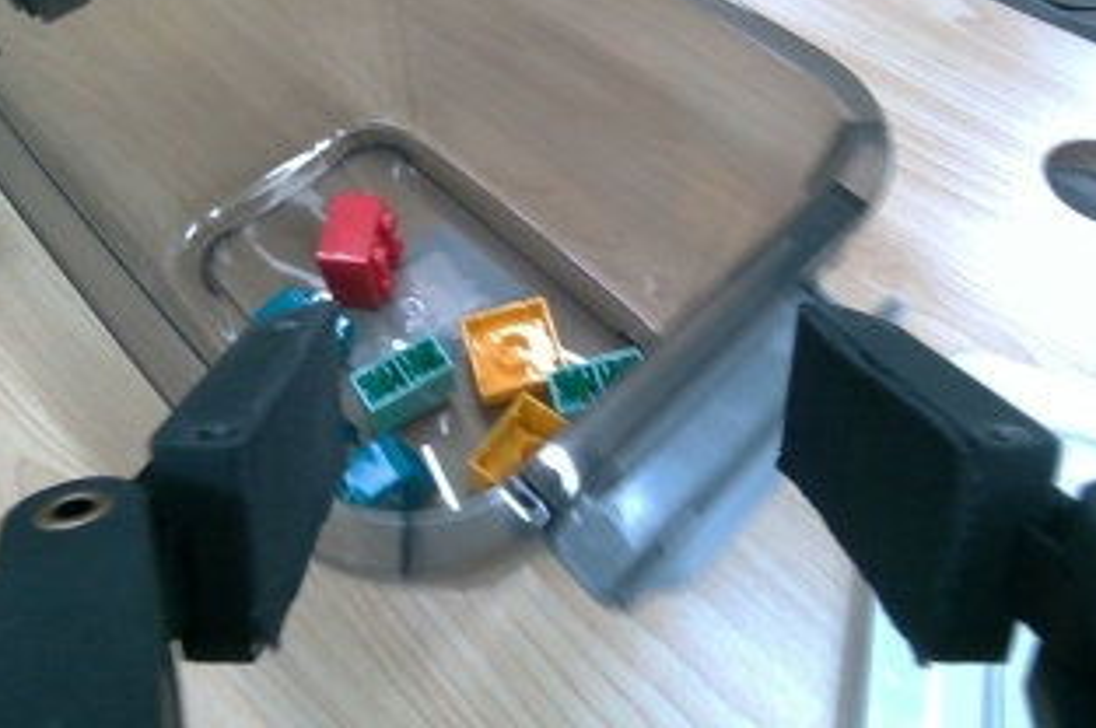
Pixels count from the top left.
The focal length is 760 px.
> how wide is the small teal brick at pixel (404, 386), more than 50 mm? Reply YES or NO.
NO.
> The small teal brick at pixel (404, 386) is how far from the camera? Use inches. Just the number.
10.3
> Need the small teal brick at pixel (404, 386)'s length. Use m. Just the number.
0.033
